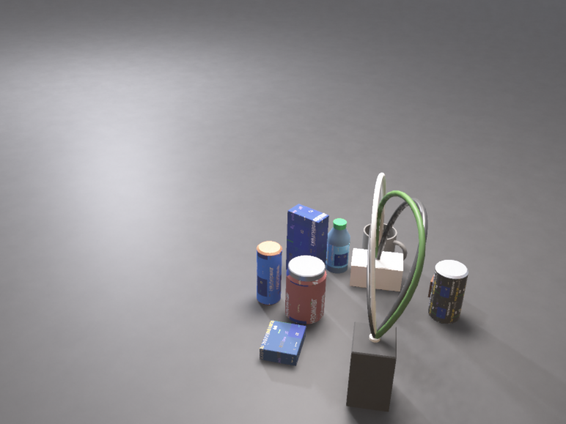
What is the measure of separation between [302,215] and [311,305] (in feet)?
0.692

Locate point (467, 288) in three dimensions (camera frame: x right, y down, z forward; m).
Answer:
(0.417, 0.174, 1.425)

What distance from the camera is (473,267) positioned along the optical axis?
1501mm

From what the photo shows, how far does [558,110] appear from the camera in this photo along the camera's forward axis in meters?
2.493

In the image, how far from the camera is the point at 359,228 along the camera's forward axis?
165.1 centimetres

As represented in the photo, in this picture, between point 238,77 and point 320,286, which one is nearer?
point 320,286

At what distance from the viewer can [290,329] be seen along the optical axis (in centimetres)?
124.4

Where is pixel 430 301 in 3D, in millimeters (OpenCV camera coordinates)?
(309, 187, 1318)

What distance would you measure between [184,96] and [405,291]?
1.696 m

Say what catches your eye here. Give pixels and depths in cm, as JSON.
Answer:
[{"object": "bottle", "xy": [338, 247], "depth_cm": 143.2}, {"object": "box", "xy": [282, 343], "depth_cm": 120.9}, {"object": "jar", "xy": [305, 290], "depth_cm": 125.3}]

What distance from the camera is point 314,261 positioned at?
128.7 centimetres

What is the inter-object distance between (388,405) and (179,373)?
38.5cm

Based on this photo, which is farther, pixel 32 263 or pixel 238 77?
pixel 238 77

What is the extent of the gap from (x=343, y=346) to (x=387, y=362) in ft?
0.682

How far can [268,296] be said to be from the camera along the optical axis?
1.339 m

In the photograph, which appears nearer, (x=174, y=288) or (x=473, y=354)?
(x=473, y=354)

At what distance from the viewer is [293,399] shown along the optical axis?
44.13 inches

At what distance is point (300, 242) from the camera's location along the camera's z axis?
1413 millimetres
